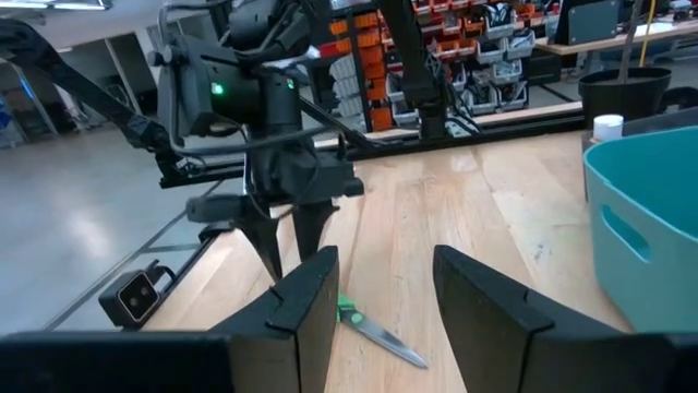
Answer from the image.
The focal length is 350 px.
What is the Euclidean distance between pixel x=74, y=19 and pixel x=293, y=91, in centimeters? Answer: approximately 541.2 cm
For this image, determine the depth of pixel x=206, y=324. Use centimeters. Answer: approximately 37.1 cm
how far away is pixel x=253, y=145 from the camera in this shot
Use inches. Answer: approximately 12.2 in
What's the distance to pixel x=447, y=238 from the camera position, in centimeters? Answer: approximately 42.5 cm
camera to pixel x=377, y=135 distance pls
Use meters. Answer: approximately 0.807 m
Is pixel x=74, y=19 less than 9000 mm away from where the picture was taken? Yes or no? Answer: yes
